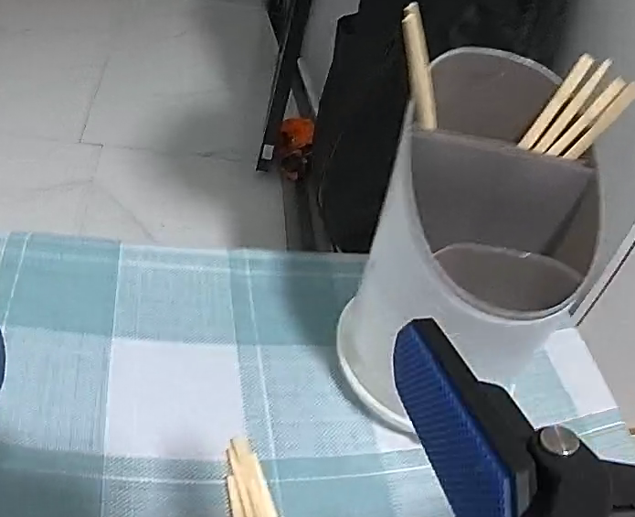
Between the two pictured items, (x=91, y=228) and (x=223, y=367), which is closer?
(x=223, y=367)

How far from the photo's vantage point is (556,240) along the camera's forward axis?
28.7 cm

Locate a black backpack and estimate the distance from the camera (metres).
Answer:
[453,32], 0.438 metres

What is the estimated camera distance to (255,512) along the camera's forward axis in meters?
0.24

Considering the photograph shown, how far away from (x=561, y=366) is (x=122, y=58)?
57.86 inches

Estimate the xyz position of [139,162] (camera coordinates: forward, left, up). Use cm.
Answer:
(112.8, 37.2, 20.0)

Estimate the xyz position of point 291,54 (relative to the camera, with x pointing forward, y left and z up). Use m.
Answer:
(1.023, 0.042, 0.385)

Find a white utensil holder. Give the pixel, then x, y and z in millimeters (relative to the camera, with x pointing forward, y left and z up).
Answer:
[462, 280], at (249, -66, -11)

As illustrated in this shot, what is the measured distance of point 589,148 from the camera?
0.887 ft

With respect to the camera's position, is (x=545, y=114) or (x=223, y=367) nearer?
(x=545, y=114)

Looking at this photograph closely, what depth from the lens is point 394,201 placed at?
10.04 inches

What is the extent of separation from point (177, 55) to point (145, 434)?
1516 millimetres

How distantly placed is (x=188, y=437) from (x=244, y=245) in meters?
0.77

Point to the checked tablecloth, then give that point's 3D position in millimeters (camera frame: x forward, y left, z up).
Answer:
(105,335), at (296, 116, -45)

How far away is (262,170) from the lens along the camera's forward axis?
3.946 feet

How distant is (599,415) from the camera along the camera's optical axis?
1.124 ft

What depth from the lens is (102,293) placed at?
31.7 cm

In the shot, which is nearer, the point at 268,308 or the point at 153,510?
the point at 153,510

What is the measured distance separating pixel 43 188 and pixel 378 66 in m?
0.73

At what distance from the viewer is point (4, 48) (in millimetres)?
1362
